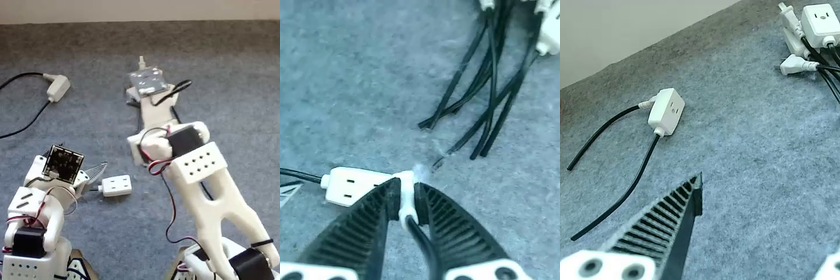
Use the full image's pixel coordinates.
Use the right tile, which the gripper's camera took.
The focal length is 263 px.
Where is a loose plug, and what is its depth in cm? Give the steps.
Location: (792, 64)
Edge pixels: (779, 65), (812, 61)
Size in the image = sqrt((812 - 779)^2 + (65 - 61)^2) = 33 px
True size ≈ 4.0 cm
Depth = focal length * true size / size in the image = 263 * 4.0 / 33 = 31.9 cm
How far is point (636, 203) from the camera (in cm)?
28.6
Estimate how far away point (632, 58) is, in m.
0.510
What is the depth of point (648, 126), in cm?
36.4
